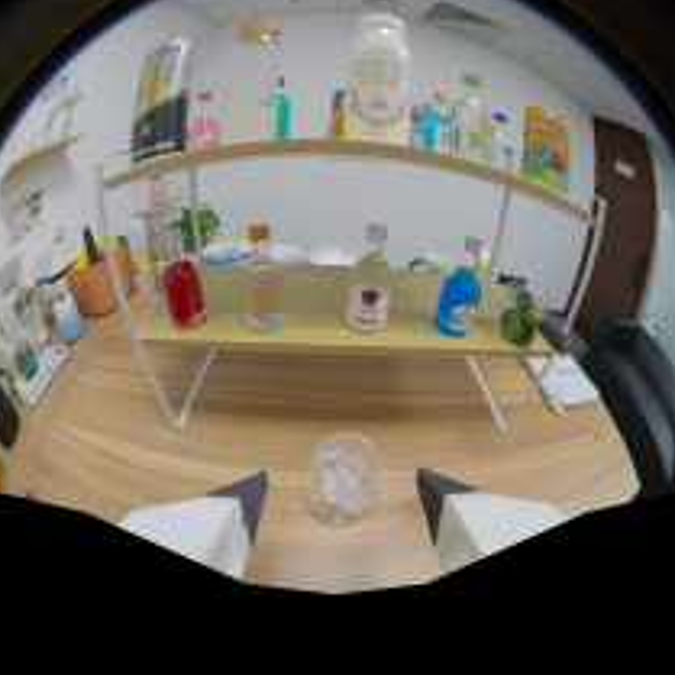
> The blue bottle at (456, 295) and the surface at (427, 385): which one is nearer to the camera?
blue bottle at (456, 295)
> Depth reading at the red bottle at (185, 292) (inches)? Number only.
9.4
> Tell me how far into the scene the wooden table at (169, 447) sits, measured from the camera. I need it in inches. Number only.
12.2
